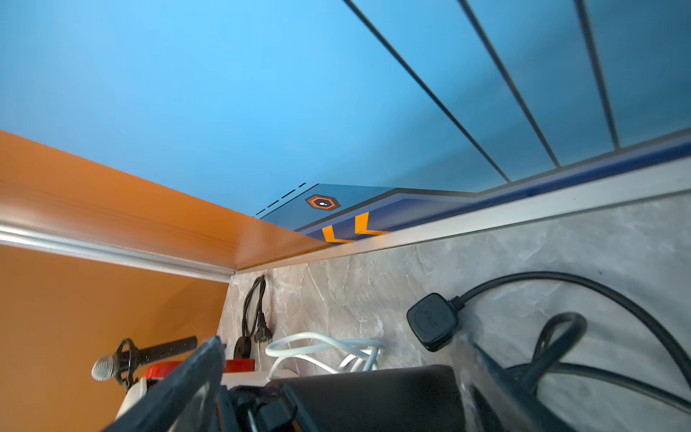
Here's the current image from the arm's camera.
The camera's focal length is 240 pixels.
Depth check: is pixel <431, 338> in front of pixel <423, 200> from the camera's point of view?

Yes.

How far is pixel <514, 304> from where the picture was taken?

0.225 m.

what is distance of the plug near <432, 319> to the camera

0.244 m.

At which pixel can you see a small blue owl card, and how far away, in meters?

Small blue owl card not found.

